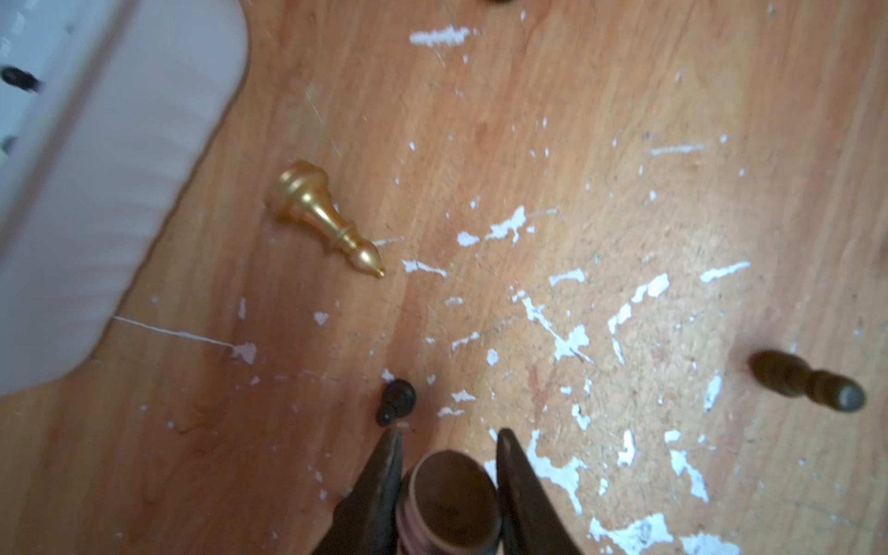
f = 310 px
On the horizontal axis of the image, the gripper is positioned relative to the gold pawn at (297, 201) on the right.
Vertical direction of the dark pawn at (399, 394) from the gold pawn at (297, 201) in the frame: down
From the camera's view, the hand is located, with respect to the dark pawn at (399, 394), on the right.
